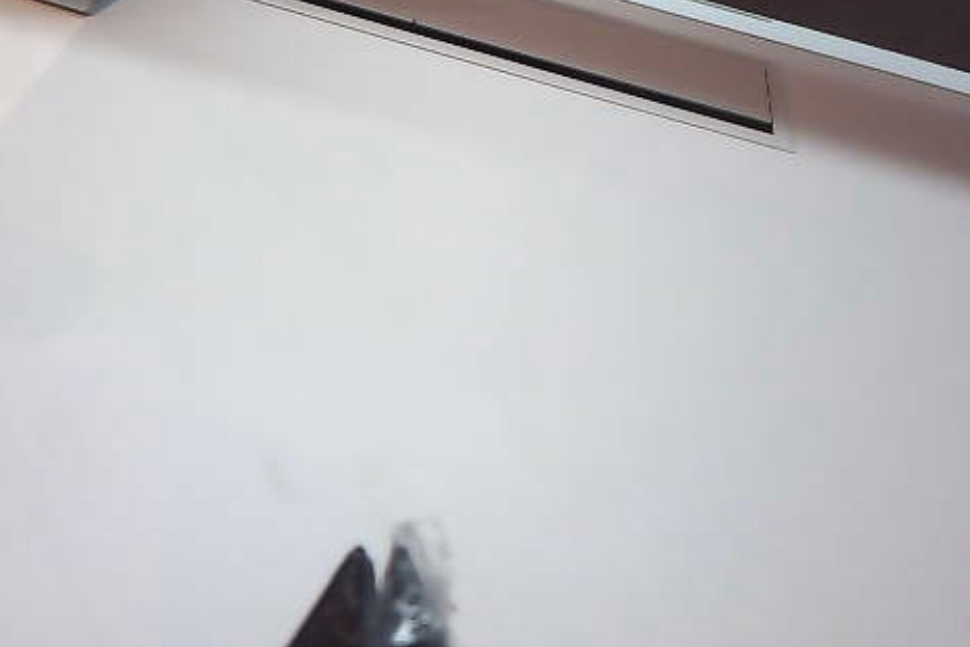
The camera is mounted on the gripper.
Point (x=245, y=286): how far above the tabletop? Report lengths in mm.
About 0 millimeters
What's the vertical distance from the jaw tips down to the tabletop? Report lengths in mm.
About 226 millimeters
